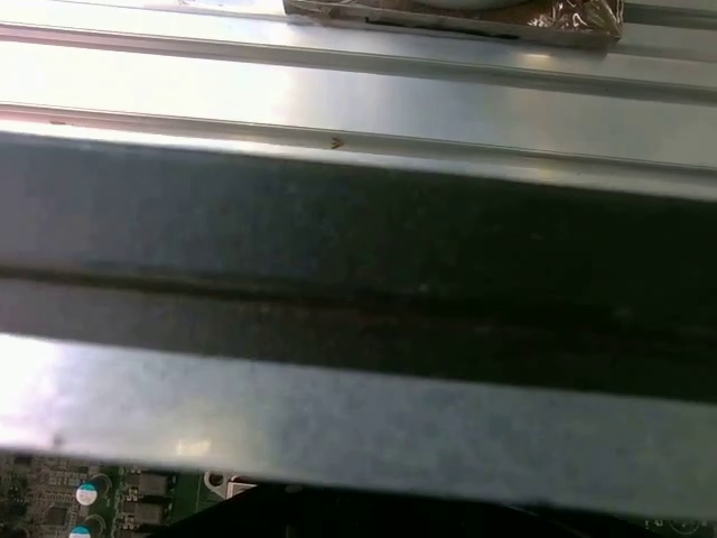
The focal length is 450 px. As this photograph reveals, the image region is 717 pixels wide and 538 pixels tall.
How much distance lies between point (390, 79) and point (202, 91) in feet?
0.295

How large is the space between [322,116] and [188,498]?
172 millimetres

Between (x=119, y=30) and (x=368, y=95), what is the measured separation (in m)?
0.124

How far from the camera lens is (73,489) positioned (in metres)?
0.167

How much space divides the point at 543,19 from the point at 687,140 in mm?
89

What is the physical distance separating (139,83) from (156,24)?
0.101 feet

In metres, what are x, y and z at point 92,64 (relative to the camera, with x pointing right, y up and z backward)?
(-0.126, 0.100, -0.210)

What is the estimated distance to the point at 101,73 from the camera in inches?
8.27

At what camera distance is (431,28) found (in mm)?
213

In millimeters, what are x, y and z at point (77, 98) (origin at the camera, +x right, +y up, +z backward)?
(-132, 83, -208)

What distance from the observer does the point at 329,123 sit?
0.688 ft

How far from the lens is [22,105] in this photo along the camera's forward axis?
208mm

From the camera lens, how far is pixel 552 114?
21.1 cm

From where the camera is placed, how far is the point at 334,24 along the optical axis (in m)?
0.213

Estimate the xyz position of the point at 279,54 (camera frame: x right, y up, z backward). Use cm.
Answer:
(-3.7, 10.6, -21.3)

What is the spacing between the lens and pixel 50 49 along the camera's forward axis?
211 mm

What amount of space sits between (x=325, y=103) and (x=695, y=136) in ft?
0.579

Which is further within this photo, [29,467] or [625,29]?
[625,29]

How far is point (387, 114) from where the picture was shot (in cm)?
21.0

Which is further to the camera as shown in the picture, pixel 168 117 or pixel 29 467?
pixel 168 117

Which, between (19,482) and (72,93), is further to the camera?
(72,93)
